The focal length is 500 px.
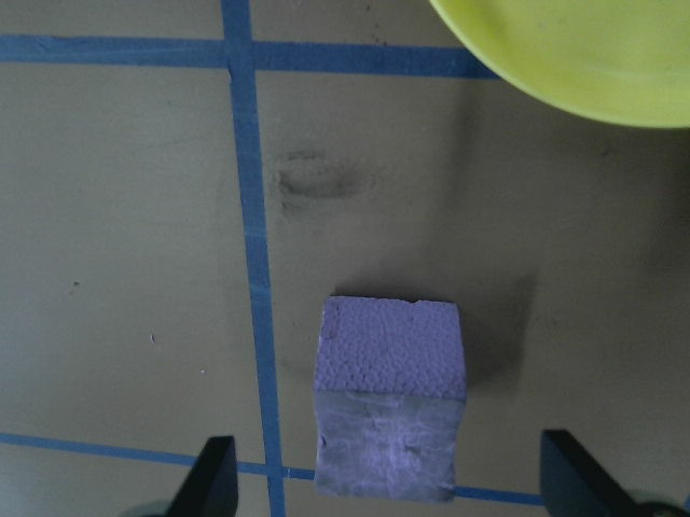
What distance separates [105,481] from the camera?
33.0cm

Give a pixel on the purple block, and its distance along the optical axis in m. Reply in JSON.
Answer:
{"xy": [394, 409], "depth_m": 0.180}

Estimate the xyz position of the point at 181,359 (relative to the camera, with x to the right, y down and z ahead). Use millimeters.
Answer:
(-88, 53, 263)

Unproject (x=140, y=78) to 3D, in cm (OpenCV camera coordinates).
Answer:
(-7.9, -6.8, 18.8)

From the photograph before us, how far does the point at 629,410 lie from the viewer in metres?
0.246

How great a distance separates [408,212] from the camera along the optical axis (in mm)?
204

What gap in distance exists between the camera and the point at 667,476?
26.7 cm

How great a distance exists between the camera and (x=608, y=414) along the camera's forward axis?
24.9 cm

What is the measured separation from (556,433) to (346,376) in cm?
7.4

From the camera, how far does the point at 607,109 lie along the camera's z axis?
159 mm

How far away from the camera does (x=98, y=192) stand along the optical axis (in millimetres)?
216

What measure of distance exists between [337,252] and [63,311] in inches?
5.88

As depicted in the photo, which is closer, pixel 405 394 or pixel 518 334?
pixel 405 394

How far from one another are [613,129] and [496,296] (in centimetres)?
8.2

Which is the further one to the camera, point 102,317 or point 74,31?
point 102,317

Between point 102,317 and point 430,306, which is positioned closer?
point 430,306

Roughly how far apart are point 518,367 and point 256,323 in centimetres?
12.9

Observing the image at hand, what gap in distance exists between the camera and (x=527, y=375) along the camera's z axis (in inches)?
9.52
